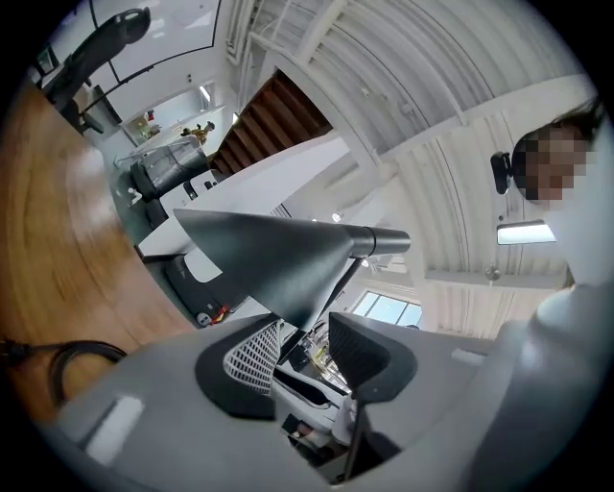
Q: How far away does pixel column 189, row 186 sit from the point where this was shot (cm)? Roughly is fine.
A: 137 cm
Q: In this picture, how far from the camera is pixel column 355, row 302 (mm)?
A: 7547 mm
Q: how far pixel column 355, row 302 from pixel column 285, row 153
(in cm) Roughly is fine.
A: 811 cm
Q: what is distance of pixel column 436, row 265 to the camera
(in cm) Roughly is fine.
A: 182 cm
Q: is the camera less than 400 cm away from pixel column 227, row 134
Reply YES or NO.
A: YES
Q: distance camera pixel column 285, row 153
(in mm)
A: 1190 mm
